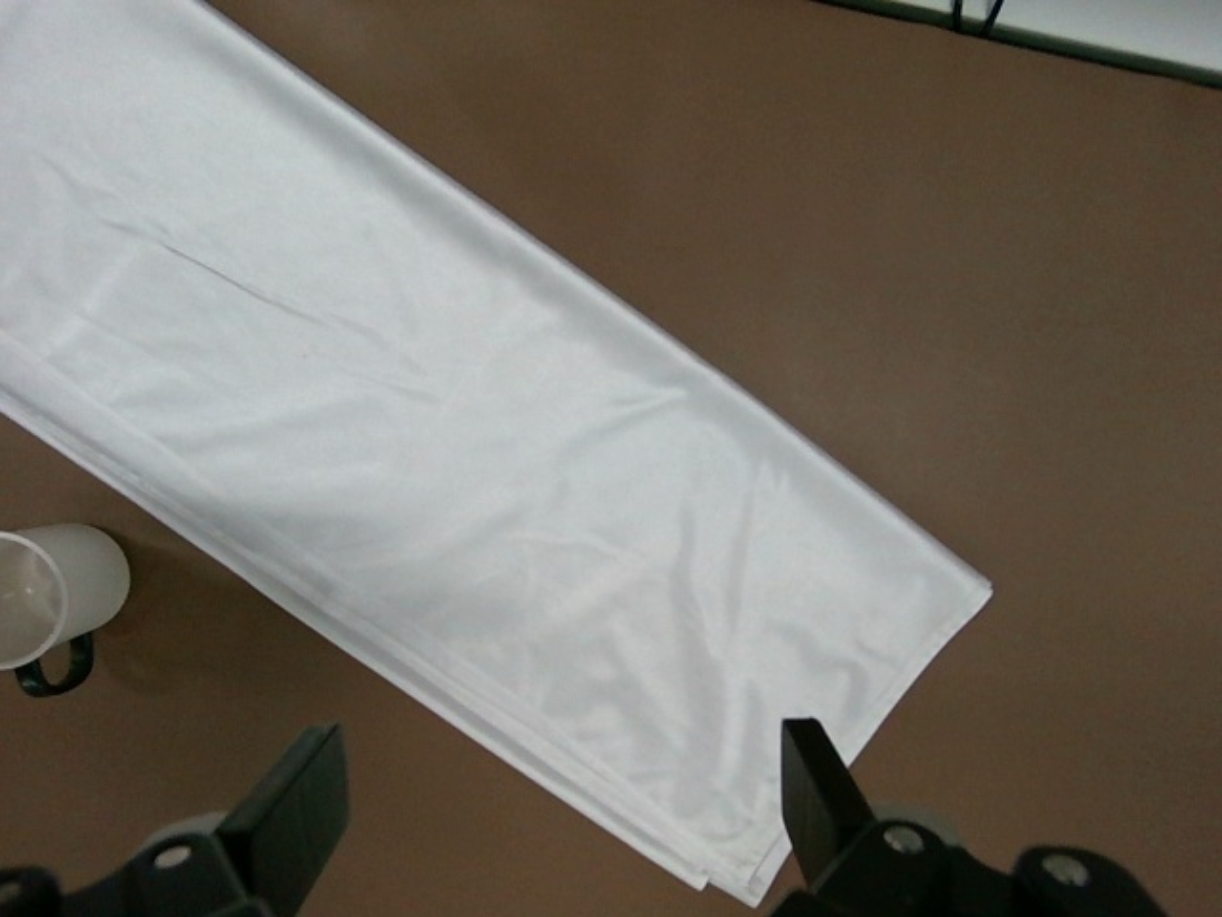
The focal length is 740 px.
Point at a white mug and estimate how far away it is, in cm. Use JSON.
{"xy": [65, 577], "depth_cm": 51.2}
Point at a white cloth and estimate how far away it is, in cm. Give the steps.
Position in the image: (270, 323)
Opposite edges: (279, 601), (534, 241)
Size in the image = √((534 − 279)² + (601 − 241)²) = 441 px
True size ≈ 35.1 cm
Depth = focal length × true size ÷ size in the image = 740 × 35.1 ÷ 441 = 58.9 cm
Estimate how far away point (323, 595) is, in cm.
58.5
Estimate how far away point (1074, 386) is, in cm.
62.5
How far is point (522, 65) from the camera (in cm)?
59.3
